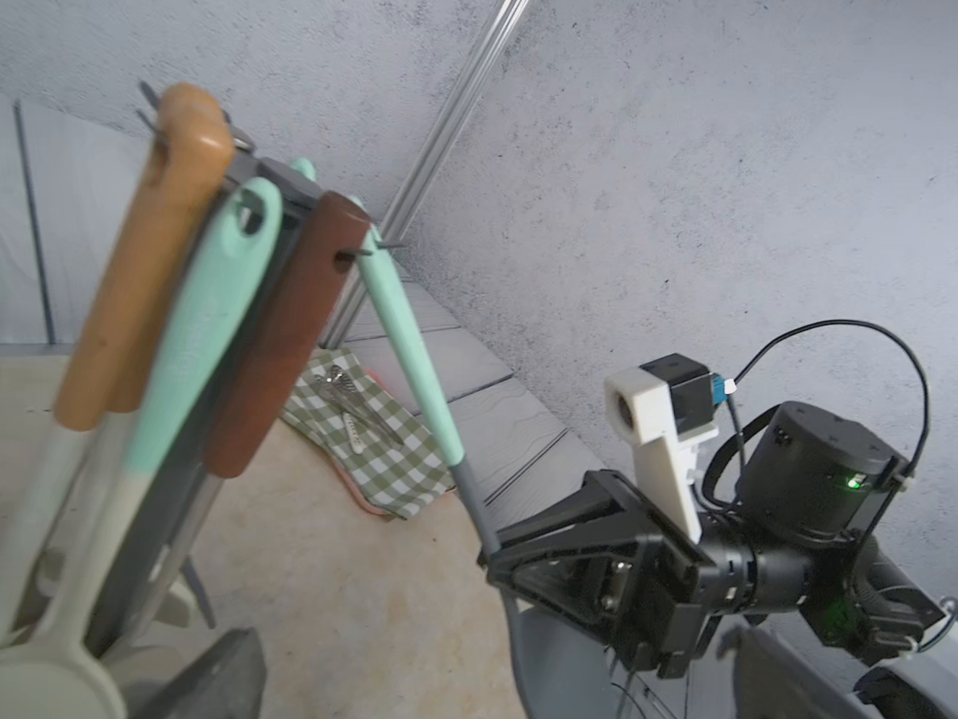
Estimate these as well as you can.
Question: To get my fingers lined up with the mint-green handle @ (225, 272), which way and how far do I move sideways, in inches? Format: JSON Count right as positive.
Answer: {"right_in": -3}

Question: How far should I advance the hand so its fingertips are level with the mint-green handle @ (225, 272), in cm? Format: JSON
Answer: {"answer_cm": 9}

